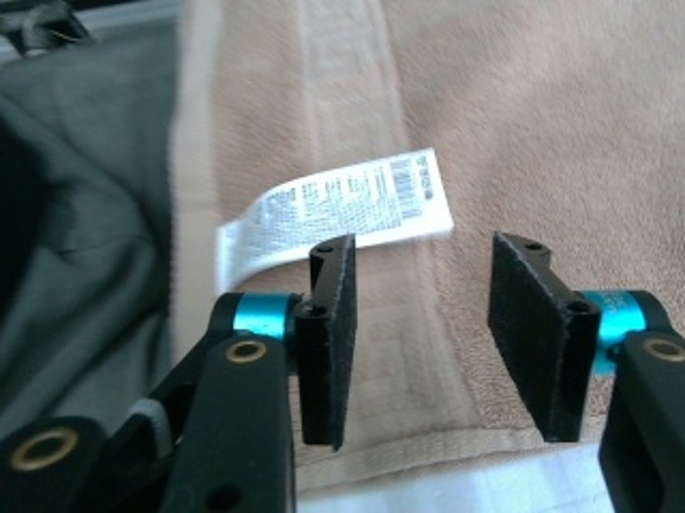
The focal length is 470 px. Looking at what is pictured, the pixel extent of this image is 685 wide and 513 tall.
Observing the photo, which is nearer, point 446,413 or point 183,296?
point 446,413

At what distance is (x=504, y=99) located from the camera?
0.206 metres

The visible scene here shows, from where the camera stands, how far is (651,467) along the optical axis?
0.197ft

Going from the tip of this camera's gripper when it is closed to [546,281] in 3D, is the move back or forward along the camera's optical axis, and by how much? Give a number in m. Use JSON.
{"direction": "back", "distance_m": 0.031}

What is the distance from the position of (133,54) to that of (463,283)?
1.086 ft

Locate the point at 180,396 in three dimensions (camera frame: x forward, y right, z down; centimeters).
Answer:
(6.9, -2.3, 2.0)

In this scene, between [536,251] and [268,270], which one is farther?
[268,270]

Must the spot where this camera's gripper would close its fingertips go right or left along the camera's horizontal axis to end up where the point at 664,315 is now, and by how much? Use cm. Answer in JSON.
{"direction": "right", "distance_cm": 3.7}

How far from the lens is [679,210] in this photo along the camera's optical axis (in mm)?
170

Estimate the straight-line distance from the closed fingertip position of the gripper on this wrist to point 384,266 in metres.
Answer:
0.060

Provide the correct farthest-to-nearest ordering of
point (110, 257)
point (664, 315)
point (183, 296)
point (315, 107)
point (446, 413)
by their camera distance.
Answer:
point (110, 257) → point (315, 107) → point (183, 296) → point (446, 413) → point (664, 315)

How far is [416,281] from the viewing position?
0.551 feet

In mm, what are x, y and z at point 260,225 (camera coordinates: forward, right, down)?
(169, -29, -11)

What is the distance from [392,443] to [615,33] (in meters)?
0.218

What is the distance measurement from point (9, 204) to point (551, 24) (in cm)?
31.8

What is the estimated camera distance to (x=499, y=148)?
0.635ft

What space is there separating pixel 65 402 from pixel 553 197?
26.7 cm

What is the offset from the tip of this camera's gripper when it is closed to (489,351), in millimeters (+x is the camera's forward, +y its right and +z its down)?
(41, 32, 25)

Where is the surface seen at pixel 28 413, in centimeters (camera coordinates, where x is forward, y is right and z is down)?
(24.9, -16.0, 8.1)

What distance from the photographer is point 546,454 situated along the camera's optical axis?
0.447 ft

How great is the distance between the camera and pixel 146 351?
288mm

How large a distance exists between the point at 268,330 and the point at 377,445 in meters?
0.080

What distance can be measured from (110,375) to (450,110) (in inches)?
9.24

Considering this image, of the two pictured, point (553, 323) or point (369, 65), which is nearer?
point (553, 323)

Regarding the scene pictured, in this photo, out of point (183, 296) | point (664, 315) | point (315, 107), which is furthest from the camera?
point (315, 107)

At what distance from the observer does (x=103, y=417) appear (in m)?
0.261

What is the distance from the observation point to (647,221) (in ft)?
0.556
